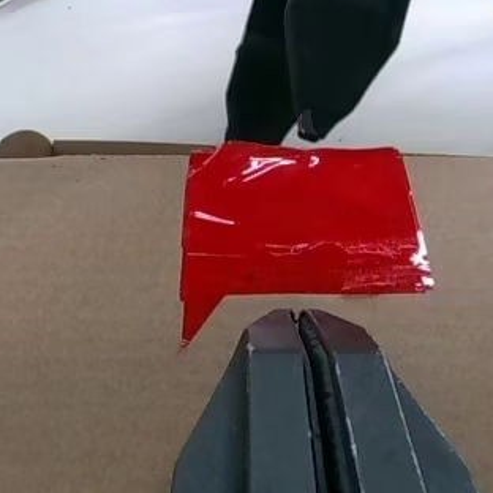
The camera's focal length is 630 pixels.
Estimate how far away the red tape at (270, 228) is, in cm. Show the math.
Real span ≈ 4.8 cm
Opposite edges: (183, 249), (411, 197)
Span in pixels = √((411 − 183)² + (249 − 197)²) = 234 px
Depth = focal length × real span ÷ span in pixels = 630 × 4.8 ÷ 234 = 12.9 cm
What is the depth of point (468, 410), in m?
0.10
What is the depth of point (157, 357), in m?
0.11
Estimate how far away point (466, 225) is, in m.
0.13
